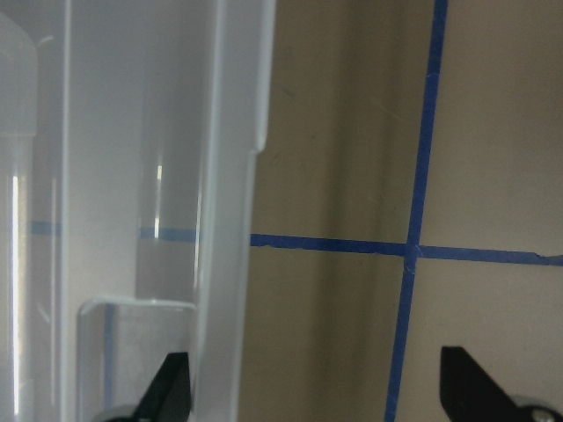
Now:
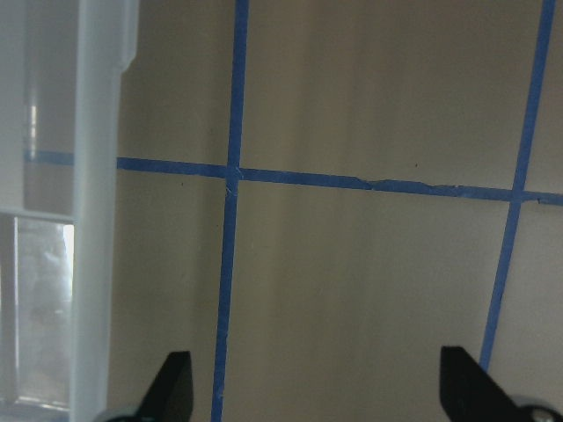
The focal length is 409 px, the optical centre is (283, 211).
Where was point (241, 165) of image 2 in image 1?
[421, 243]
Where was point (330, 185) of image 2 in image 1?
[508, 261]
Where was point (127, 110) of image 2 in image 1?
[310, 190]
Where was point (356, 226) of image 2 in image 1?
[531, 301]
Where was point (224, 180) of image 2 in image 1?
[403, 258]
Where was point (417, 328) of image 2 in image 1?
out of view
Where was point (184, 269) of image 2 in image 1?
[356, 348]
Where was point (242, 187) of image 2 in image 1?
[420, 265]
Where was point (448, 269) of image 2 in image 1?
out of view
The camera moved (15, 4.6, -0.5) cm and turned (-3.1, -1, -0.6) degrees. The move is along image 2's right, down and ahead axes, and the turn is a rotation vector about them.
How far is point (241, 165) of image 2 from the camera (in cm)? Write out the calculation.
Match in image 1: (421, 243)
Lens distortion: small
Corrected for the turn = (421, 243) rotated by (3.1, 1, 0.6) degrees = (428, 222)
Parallax in x = 428 - 241 = 187 px
Pixels from centre = 428 - 283 = 145 px
Depth = (focal length * move right - pixels from centre * move ahead) / parallax = (409 * 15 - 145 * (-0.5)) / 187 = (6135 - (-72.5)) / 187 = 6207.5 / 187 = 33.2 cm
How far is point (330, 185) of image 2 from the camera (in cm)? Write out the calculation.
Match in image 1: (508, 261)
Lens distortion: small
Corrected for the turn = (508, 261) rotated by (3.1, 1, 0.6) degrees = (516, 241)
Parallax in x = 516 - 330 = 186 px
Pixels from centre = 516 - 283 = 233 px
Depth = (focal length * move right - pixels from centre * move ahead) / parallax = (409 * 15 - 233 * (-0.5)) / 186 = (6135 - (-116.5)) / 186 = 6251.5 / 186 = 33.6 cm
